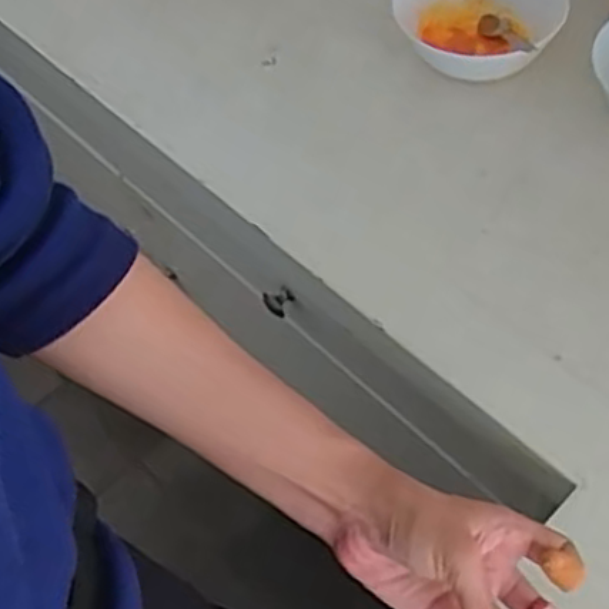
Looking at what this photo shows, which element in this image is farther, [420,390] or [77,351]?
[420,390]

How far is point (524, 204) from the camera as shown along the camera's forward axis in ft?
2.152

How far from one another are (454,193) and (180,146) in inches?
8.78

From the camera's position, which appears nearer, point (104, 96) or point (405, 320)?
point (405, 320)

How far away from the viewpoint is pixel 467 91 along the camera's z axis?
71.0 cm

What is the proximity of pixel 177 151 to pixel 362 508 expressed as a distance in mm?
387

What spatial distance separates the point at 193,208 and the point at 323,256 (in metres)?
0.155

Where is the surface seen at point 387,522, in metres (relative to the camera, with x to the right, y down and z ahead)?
(0.039, 0.100, 0.414)

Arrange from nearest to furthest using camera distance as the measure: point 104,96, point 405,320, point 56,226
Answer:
point 56,226
point 405,320
point 104,96

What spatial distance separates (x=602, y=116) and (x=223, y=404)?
410 millimetres

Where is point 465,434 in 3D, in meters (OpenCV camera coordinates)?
(0.109, 0.087, 0.599)

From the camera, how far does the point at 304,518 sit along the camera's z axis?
1.401 feet

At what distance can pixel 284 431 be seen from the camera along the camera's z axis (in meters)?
0.421

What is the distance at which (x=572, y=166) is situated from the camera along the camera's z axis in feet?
2.175

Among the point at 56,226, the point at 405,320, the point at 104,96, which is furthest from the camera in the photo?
the point at 104,96

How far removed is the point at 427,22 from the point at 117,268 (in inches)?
18.66

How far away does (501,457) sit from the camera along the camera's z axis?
22.57 inches

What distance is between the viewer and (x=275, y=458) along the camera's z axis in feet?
1.381

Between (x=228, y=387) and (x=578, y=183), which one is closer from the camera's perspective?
(x=228, y=387)

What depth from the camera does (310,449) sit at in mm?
423

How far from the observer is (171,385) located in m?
0.411

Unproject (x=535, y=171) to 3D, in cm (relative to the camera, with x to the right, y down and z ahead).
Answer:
(17.9, -10.2, 66.8)

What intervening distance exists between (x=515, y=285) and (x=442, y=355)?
0.254 feet
